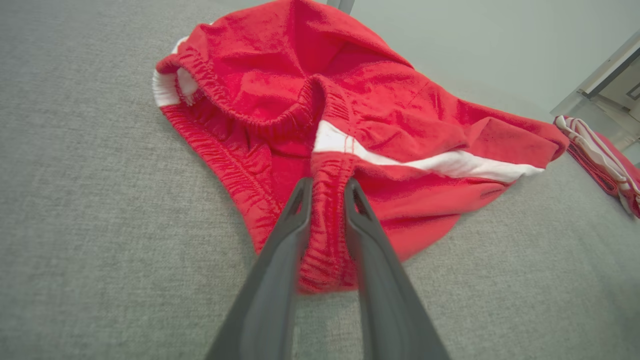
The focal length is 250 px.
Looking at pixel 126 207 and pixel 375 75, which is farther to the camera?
pixel 375 75

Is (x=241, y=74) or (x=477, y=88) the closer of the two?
(x=241, y=74)

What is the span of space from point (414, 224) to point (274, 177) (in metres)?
0.091

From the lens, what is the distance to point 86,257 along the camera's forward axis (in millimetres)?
97

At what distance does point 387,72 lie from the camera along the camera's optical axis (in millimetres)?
187

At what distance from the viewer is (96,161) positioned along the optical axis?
119mm

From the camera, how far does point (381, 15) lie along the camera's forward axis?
0.641 metres

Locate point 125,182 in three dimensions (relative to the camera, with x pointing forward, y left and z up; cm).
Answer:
(11.8, 9.6, -0.4)

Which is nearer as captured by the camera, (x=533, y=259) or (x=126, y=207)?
(x=126, y=207)

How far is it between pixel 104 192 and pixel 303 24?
0.519 feet

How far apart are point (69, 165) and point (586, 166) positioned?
1.720ft

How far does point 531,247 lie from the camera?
0.606ft

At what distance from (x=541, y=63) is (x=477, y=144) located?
0.876 metres

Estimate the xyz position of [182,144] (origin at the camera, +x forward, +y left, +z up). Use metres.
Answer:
(0.142, 0.080, 0.017)

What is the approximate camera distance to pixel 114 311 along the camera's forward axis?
0.299 ft

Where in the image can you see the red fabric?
[350,100]

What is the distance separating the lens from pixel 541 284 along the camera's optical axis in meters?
0.166

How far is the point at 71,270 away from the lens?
9.3 centimetres
